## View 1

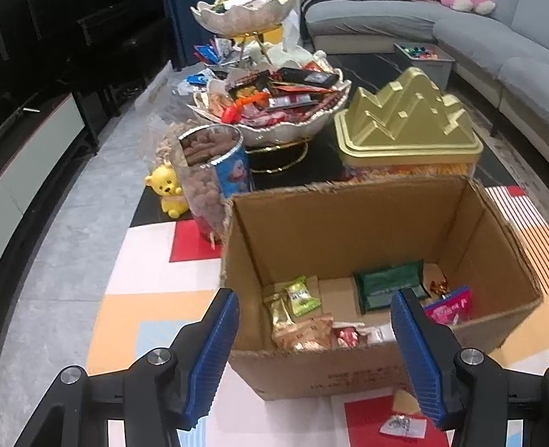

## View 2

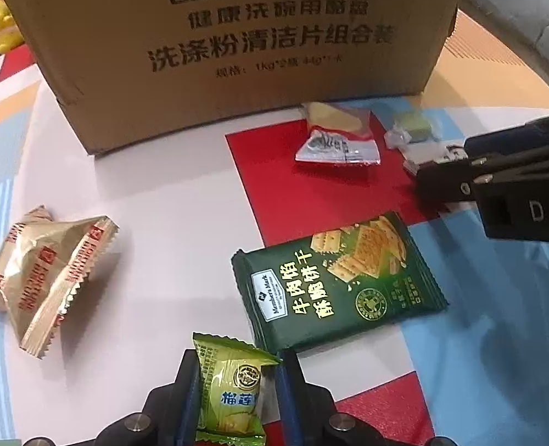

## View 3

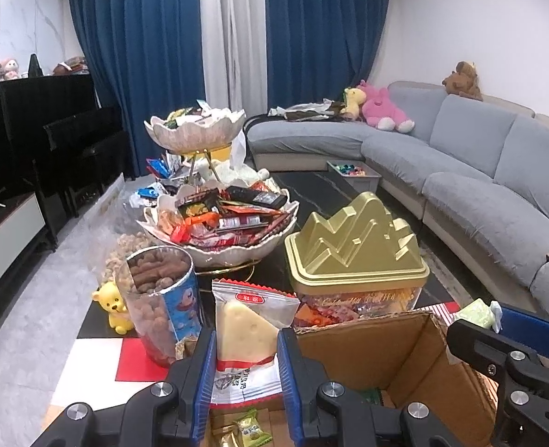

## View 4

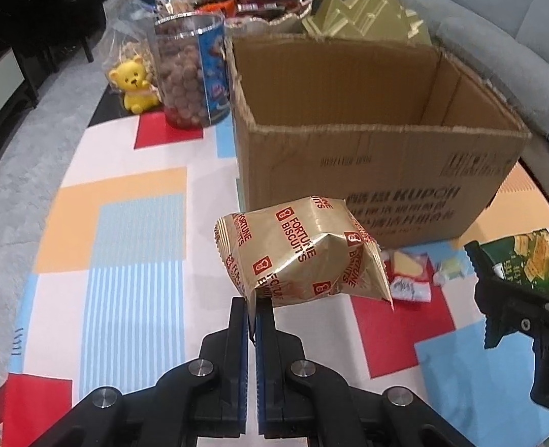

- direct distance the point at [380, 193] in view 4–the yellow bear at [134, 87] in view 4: 37.9 cm
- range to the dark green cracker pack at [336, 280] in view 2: 13.7 cm
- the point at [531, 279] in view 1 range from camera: 18.3 cm
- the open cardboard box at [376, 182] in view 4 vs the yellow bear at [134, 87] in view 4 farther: the yellow bear
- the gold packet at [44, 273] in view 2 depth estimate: 11.4 cm
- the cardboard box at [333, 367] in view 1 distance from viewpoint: 20.8 cm
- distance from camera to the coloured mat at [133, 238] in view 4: 29.6 cm
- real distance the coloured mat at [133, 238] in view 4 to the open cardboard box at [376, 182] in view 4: 23.6 cm
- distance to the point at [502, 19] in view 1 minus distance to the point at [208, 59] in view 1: 57.3 cm
